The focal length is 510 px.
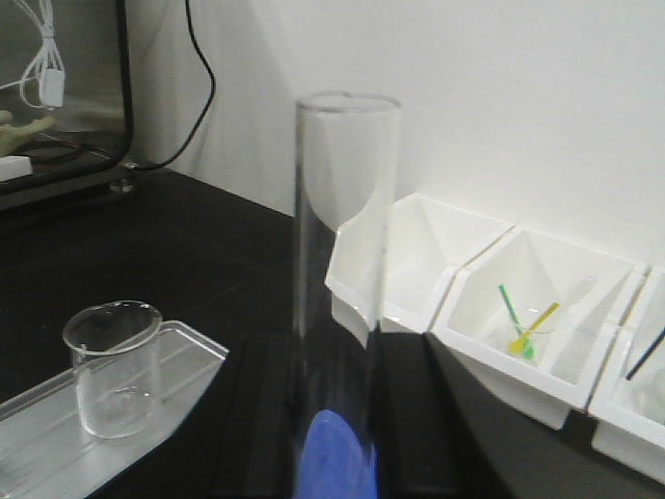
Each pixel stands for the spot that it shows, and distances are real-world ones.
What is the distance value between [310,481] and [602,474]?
0.05 meters

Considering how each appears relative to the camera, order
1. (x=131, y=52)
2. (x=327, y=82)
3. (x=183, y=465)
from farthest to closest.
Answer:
(x=131, y=52) → (x=327, y=82) → (x=183, y=465)

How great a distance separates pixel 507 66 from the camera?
2.131ft

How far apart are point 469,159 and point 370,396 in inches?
25.80

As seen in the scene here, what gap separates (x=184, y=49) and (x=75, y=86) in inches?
9.33

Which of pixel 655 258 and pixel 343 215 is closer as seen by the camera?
pixel 343 215

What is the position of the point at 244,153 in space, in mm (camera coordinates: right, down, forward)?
(-165, -156, 987)

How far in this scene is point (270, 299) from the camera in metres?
0.71

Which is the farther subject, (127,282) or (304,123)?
(127,282)

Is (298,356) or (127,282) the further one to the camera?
(127,282)

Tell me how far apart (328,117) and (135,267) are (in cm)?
72.4

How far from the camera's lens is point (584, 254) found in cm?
64.9

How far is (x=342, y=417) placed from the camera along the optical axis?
98mm

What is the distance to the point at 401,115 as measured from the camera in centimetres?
75.7

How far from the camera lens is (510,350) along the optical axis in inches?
23.59

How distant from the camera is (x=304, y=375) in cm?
9.7

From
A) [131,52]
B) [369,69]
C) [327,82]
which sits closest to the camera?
[369,69]

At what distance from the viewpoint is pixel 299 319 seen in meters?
0.10

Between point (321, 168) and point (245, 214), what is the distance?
88.9 cm

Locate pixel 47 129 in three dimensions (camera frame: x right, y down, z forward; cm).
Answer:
(-45.7, -17.0, 83.5)

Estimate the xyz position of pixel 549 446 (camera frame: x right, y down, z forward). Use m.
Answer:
(0.030, 0.029, 0.072)

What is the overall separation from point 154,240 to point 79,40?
13.50 inches

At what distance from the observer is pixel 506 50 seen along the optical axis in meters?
0.65
